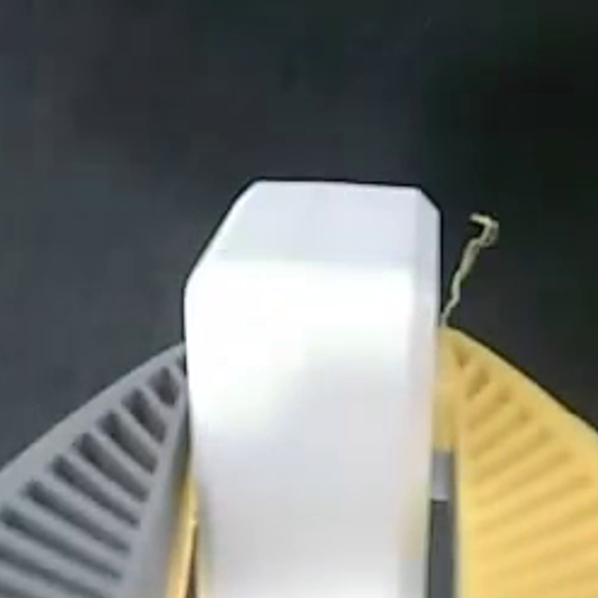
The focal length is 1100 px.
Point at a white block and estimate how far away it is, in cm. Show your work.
Position in the image: (313, 289)
Edges: (194, 467), (429, 467)
Size in the image = 429 − 194 = 235 px
Actual size ≈ 2.3 cm
Depth = focal length × actual size / size in the image = 1100 × 2.3 / 235 = 10.8 cm
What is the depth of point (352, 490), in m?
0.104
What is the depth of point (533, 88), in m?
0.142
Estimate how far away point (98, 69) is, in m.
0.152
